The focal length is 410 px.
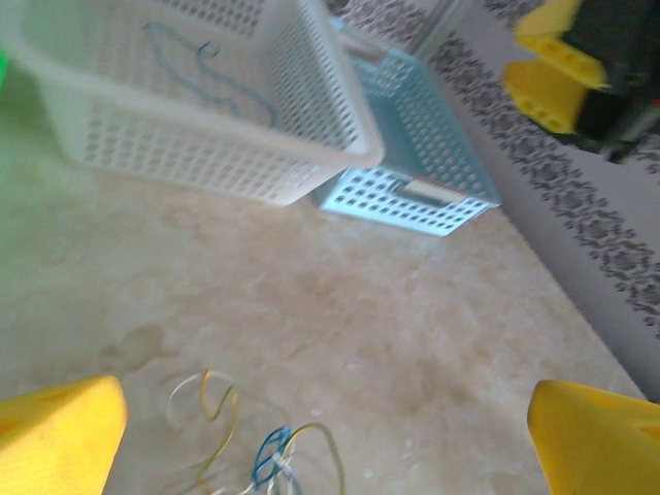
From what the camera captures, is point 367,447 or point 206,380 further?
point 367,447

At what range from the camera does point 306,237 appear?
38.7 centimetres

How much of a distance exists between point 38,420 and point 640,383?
772 mm

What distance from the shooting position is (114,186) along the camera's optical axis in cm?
31.1

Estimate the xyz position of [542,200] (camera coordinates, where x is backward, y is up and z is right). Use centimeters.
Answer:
(-68.3, 8.5, 37.3)

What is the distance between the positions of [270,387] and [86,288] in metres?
0.14

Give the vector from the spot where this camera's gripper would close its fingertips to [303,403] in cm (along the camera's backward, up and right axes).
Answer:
(-19.4, -7.4, -1.5)

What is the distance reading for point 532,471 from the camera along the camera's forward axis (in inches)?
14.17

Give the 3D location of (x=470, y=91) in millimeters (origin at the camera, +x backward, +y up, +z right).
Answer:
(-757, 300, 277)

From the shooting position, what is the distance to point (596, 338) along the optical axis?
0.57 m

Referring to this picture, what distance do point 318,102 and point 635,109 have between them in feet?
0.88

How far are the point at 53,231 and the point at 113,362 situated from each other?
0.328 feet

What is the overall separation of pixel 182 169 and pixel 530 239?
616 mm

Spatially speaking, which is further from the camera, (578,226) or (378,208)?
(578,226)

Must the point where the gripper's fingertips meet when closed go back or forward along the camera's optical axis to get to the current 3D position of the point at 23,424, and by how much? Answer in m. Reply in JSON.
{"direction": "back", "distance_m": 0.025}

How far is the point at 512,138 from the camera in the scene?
0.71 m

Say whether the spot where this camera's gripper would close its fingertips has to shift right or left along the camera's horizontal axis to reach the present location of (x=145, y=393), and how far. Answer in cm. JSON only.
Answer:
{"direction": "left", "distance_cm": 10.6}

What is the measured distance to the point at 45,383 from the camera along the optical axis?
0.22 metres

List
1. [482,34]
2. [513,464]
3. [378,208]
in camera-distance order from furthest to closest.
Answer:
1. [482,34]
2. [378,208]
3. [513,464]

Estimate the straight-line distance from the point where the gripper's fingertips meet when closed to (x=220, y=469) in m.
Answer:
0.18

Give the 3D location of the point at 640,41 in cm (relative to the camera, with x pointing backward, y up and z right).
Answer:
(-21.1, 11.0, 16.7)

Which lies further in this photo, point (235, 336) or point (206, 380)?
point (235, 336)

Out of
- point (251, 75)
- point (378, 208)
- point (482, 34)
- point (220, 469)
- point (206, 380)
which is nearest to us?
point (220, 469)

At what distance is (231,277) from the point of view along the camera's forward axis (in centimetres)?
31.8

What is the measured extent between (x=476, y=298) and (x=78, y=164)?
1.378 feet

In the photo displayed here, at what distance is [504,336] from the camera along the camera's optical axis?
0.46 metres

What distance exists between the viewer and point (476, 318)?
1.481ft
